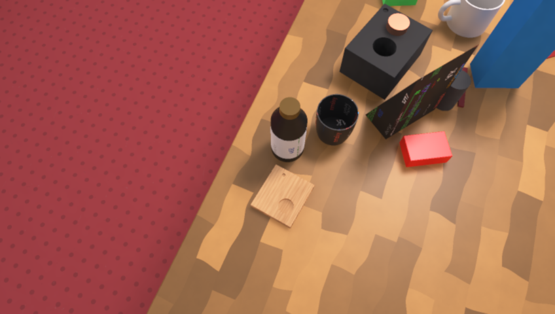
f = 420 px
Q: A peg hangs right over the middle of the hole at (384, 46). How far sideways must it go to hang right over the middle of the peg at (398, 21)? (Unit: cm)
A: 4.9
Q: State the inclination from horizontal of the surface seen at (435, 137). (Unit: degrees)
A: 0
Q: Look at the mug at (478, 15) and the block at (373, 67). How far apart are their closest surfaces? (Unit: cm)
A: 7.2
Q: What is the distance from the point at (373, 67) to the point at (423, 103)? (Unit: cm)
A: 10.5
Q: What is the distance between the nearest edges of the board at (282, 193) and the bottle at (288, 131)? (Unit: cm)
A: 1.2
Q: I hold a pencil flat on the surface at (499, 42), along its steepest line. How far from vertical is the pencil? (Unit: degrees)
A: 0
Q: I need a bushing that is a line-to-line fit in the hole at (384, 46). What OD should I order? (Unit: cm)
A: 4.2
